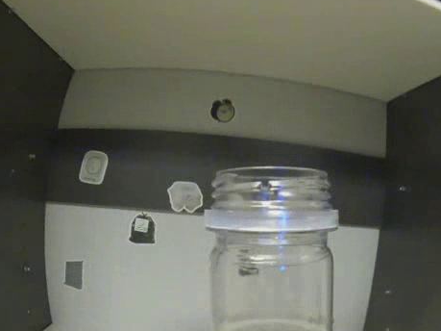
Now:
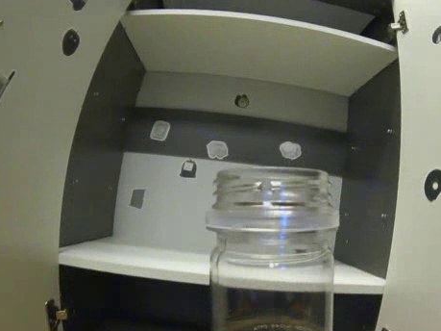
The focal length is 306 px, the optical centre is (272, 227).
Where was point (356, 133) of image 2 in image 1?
[406, 164]
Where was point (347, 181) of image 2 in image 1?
[390, 238]
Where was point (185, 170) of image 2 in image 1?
[137, 232]
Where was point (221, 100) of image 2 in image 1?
[190, 112]
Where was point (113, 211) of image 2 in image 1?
[45, 292]
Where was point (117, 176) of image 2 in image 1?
[41, 242]
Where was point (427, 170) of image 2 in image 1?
out of view
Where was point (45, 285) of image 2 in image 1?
out of view
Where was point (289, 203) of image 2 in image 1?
moved
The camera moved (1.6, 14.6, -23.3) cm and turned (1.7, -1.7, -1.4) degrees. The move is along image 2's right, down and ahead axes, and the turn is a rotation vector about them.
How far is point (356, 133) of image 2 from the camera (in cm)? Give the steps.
Match in image 1: (406, 164)
Lens distortion: too large to triangulate
Estimated depth ≈ 59.9 cm
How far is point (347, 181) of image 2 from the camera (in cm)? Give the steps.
Match in image 1: (390, 238)
Lens distortion: too large to triangulate
Estimated depth ≈ 63.5 cm
